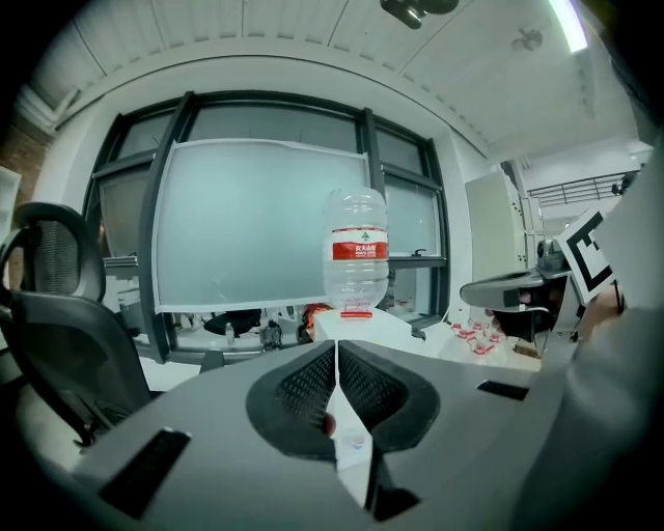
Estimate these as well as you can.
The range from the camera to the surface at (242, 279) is 918 mm.
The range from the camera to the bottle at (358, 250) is 463 mm.
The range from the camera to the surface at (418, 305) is 1757 mm.
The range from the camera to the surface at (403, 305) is 1838 mm.
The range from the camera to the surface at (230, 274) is 892 mm.
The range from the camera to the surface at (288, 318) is 1156 mm.
